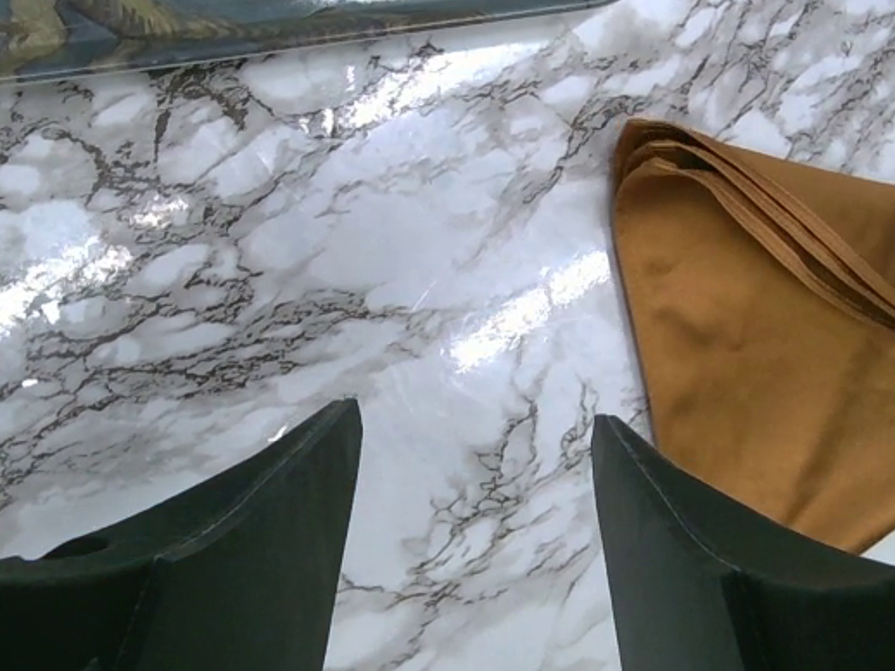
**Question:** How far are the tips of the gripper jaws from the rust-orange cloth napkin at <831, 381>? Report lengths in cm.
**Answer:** 24.7

